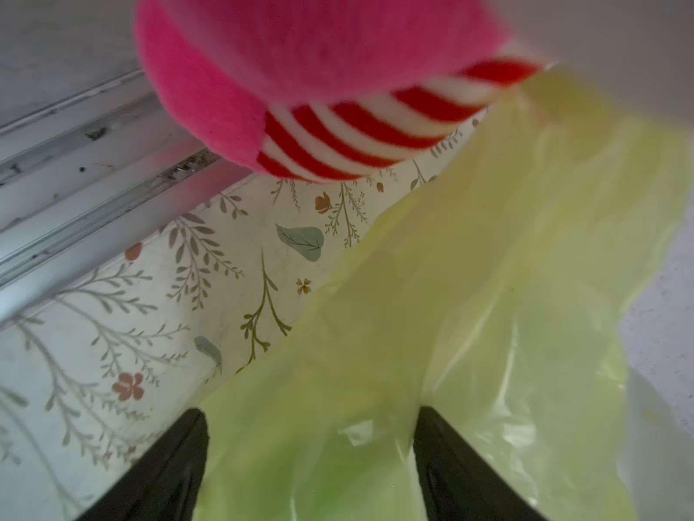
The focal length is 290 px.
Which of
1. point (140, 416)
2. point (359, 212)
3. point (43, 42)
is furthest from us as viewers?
point (359, 212)

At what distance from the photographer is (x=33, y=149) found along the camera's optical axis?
0.362ft

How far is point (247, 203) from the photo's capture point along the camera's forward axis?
0.486 feet

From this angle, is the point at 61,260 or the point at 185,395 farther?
the point at 185,395

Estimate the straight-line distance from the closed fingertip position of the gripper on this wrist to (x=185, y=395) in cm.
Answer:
8.7

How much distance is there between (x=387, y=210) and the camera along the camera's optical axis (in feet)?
0.641

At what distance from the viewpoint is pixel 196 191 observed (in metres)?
0.136

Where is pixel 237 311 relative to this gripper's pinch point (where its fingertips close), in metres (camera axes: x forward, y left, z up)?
(0.056, 0.049, 0.024)

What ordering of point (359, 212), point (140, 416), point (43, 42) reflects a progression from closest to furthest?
point (43, 42), point (140, 416), point (359, 212)

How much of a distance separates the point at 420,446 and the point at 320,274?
3.93 inches

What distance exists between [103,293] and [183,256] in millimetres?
36

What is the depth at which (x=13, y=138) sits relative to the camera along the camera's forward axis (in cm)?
10.7

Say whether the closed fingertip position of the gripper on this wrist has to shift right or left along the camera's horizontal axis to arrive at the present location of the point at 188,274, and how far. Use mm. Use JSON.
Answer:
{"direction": "left", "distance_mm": 69}

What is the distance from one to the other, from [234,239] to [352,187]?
77 millimetres

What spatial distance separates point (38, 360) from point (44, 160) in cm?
8.0

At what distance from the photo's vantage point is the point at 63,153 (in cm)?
11.5

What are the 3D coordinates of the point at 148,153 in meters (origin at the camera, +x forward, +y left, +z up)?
(0.129, 0.095, 0.048)

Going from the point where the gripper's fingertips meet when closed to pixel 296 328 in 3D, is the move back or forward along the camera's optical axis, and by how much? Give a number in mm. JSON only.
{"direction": "forward", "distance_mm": 74}

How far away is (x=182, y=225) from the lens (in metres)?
0.134

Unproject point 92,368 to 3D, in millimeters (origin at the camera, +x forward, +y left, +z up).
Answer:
(120, 114, -46)

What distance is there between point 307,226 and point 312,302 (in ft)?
0.139

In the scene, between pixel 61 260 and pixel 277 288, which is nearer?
pixel 61 260

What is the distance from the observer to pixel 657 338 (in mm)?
449

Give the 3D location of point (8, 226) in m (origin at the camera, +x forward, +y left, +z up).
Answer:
(0.106, 0.141, 0.013)

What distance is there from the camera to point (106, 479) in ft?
0.414

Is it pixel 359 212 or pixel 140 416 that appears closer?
pixel 140 416

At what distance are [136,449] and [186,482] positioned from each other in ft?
0.276
